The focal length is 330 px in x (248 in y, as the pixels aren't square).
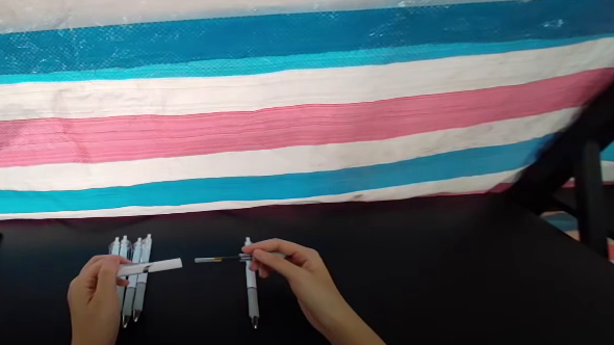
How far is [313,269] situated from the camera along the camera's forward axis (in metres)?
0.384

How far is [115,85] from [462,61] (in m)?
0.357

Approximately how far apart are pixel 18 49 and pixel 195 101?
17.8 centimetres

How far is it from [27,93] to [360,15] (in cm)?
33.6

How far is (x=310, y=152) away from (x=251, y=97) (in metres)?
0.137

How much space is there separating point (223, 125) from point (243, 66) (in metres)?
0.087

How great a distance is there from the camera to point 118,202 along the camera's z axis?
42.7cm

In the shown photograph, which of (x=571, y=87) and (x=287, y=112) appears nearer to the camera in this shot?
(x=287, y=112)

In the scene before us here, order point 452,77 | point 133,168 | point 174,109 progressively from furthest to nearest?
1. point 452,77
2. point 133,168
3. point 174,109

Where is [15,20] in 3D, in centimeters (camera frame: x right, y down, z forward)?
(-22.7, -16.3, 18.9)

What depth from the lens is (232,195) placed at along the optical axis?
1.548ft

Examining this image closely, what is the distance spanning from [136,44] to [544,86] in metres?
0.488

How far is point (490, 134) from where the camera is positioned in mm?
560

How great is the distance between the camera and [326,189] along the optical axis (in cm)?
52.2

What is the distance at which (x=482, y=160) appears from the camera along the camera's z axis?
62.0 cm

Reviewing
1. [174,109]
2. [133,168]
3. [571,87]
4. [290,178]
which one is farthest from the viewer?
[571,87]

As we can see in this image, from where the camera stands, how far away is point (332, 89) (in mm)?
363

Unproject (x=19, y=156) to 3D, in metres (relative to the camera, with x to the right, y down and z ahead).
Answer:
(-0.312, -0.016, 0.289)

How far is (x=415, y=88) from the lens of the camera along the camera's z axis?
0.403 meters

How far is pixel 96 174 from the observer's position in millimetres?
345

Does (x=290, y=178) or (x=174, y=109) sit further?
(x=290, y=178)

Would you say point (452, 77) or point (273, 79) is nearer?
point (273, 79)

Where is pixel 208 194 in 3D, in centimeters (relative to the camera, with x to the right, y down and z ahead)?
(-13.2, 4.4, 45.7)
